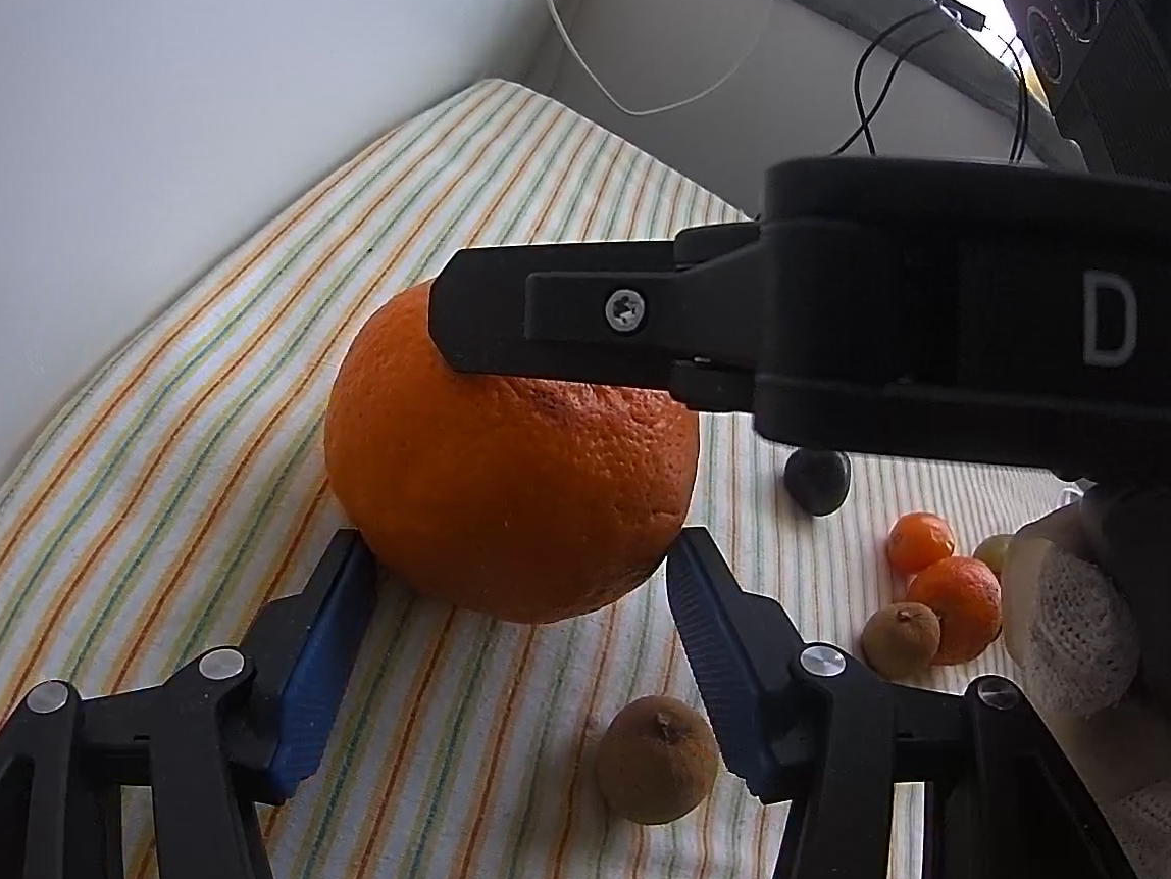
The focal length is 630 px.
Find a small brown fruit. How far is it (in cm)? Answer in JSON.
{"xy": [656, 755], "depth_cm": 10.3}
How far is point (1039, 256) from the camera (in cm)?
3.4
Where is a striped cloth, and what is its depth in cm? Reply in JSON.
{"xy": [458, 876], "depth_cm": 8.9}
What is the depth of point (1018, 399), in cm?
3.5
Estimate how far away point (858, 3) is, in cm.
35.8
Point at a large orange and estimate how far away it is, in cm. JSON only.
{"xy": [514, 498], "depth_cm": 9.6}
